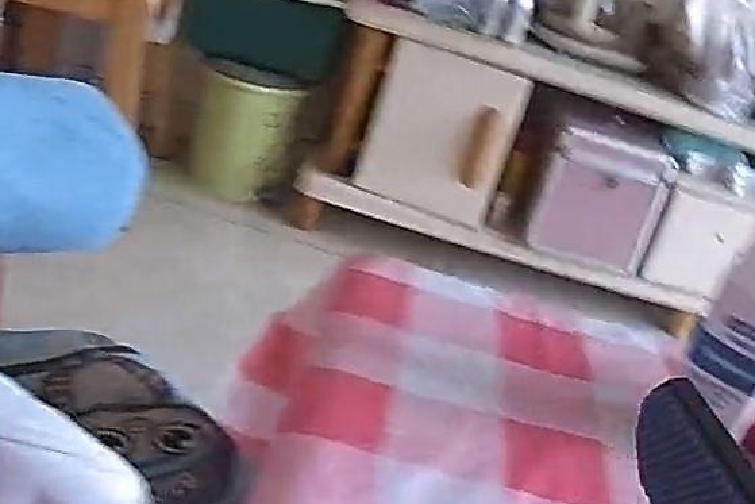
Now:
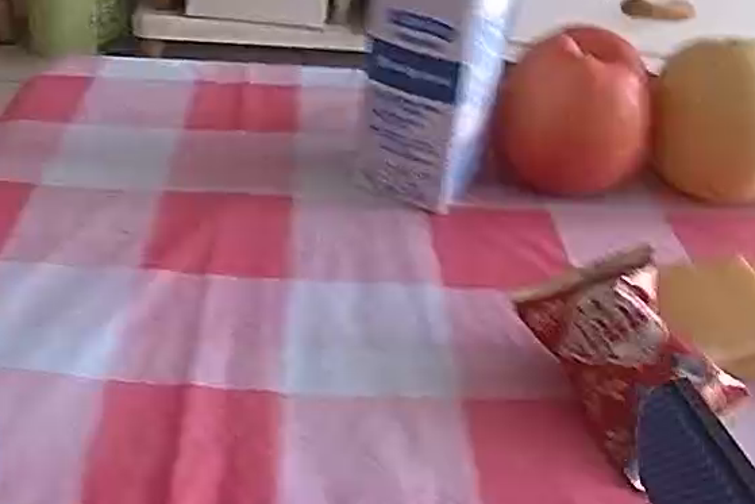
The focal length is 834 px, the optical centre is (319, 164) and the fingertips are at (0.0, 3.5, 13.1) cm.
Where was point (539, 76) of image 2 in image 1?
out of view
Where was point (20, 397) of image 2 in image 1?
out of view
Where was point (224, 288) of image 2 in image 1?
out of view
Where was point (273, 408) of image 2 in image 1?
out of view
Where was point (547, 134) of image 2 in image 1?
out of view
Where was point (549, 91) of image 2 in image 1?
out of view
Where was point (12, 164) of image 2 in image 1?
[364, 360]
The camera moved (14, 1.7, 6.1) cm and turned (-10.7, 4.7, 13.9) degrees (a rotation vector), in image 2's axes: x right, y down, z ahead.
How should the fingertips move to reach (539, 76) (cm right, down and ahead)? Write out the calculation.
Same point in image 1: out of view, so can't triangulate
Depth by eye ~ 34.3 cm
Right of the camera ~ 9.3 cm
Down from the camera ~ -3.7 cm
Offset = (right, down, depth) - fingertips = (9.3, -3.7, 34.3) - (0.0, 3.5, 13.1) = (9.3, -7.2, 21.2) cm
Between the fingers? no
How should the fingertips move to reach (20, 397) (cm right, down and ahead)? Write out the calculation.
Same point in image 1: out of view, so can't triangulate
Depth by eye ~ 23.7 cm
Right of the camera ~ -9.2 cm
Down from the camera ~ 7.1 cm
Offset = (right, down, depth) - fingertips = (-9.2, 7.1, 23.7) - (0.0, 3.5, 13.1) = (-9.2, 3.6, 10.6) cm
Between the fingers? no
